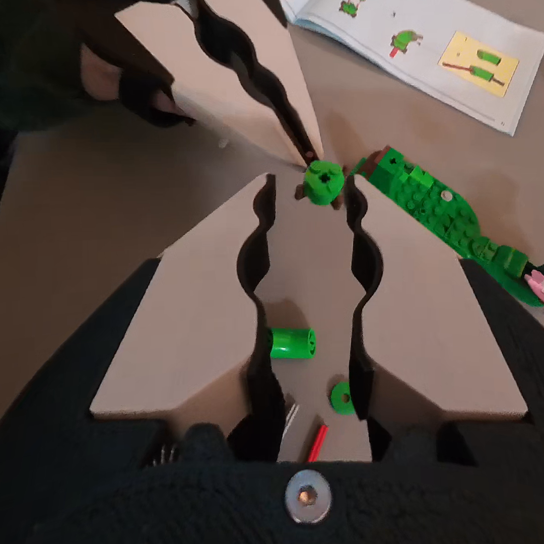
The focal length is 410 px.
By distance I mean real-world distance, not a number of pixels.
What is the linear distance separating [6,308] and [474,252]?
266mm

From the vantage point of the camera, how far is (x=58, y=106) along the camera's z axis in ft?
0.875

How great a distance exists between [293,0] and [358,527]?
1.163ft

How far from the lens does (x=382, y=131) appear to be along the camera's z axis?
27.9 centimetres

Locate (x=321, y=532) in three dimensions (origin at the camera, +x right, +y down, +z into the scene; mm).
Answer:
(6, 29, 52)

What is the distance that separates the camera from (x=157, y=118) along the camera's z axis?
0.223m

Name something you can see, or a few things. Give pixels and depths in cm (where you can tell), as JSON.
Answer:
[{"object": "flat green ring", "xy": [341, 397]}, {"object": "thin red rod", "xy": [316, 442], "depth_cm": 21.7}, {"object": "open instruction booklet", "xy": [420, 29], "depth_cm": 30.7}, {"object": "short green cylinder", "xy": [292, 343], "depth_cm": 21.9}]

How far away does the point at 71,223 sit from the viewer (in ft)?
0.816

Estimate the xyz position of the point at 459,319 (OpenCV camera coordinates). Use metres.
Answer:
(0.037, 0.009, 0.078)

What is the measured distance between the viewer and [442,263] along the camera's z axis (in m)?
0.090

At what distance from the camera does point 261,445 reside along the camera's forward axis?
220 millimetres

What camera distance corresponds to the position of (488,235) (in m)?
0.259

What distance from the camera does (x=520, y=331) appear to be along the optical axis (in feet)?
0.244
